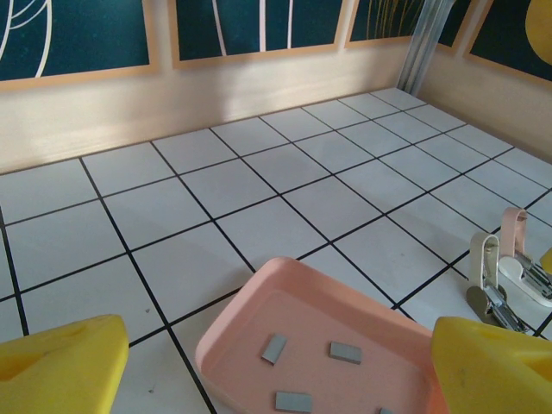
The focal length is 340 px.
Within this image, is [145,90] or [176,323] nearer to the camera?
[176,323]

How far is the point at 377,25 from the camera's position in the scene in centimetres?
67.8

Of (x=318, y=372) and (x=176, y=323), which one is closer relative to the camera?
(x=318, y=372)

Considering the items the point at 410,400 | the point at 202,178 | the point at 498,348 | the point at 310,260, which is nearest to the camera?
the point at 498,348

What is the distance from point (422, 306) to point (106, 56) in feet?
1.539

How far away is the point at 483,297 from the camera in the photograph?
0.339 metres

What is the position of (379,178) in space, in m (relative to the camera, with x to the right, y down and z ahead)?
(0.159, -0.047, 0.514)

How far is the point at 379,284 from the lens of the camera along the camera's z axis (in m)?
0.363

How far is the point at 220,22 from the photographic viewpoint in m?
0.484

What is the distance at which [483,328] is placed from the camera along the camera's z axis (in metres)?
0.082

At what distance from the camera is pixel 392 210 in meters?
0.460

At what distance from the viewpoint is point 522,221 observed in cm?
37.7

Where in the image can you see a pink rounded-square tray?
[371,315]

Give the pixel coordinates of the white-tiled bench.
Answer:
(259,224)

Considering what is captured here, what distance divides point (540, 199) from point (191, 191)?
525 millimetres

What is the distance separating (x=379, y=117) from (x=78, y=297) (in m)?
0.594

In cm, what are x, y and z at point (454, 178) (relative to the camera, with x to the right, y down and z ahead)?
(28.7, -4.8, 53.9)

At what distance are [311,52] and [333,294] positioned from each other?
474 mm

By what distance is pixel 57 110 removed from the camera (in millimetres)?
423
